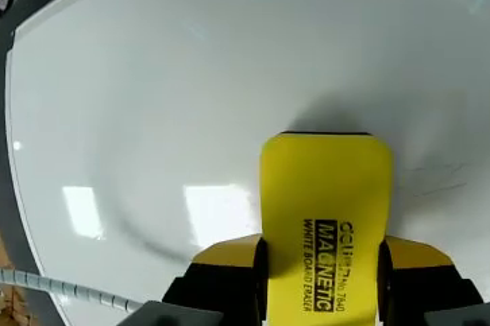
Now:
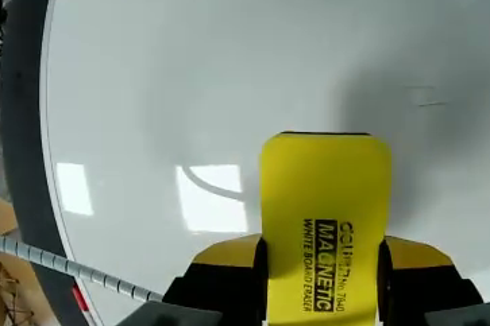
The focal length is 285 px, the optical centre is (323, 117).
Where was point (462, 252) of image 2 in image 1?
hidden
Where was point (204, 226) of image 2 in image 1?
hidden
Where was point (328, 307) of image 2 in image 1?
moved
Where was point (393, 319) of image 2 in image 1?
on the gripper
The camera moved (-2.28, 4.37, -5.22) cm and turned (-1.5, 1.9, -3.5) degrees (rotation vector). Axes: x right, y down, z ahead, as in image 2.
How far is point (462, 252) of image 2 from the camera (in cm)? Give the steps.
Match in image 1: hidden, so can't triangulate
Estimated depth ~ 19.5 cm
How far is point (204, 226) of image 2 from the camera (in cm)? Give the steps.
Match in image 1: hidden, so can't triangulate
Estimated depth ~ 19.8 cm
